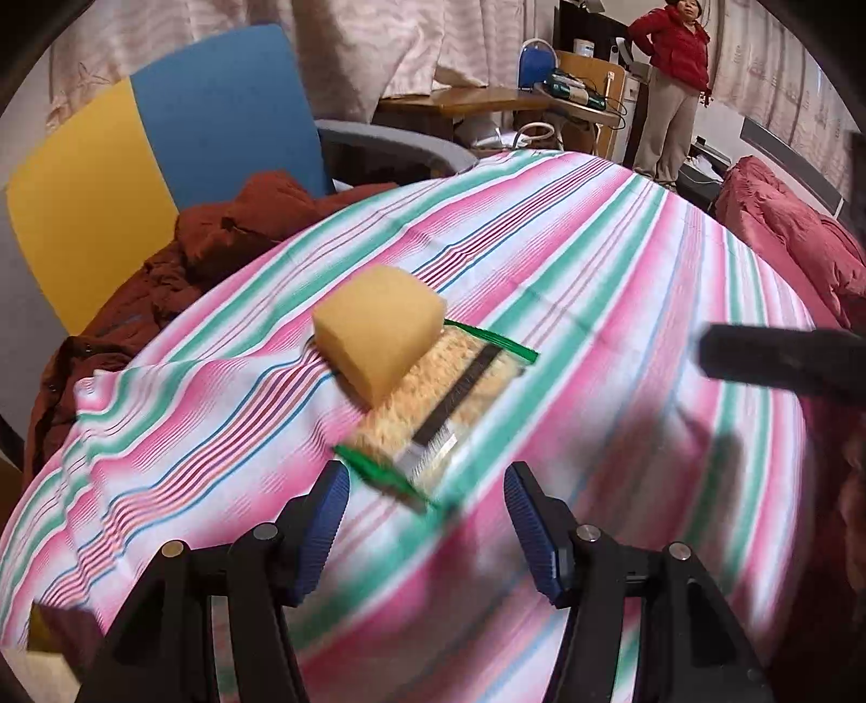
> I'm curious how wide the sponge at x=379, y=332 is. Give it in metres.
0.07 m or so.
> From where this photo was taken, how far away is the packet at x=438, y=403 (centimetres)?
Depth: 16 cm.
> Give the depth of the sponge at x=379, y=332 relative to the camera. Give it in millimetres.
Somewhere near 171 mm.
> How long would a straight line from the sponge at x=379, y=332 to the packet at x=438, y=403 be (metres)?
Roughly 0.05 m in a straight line.
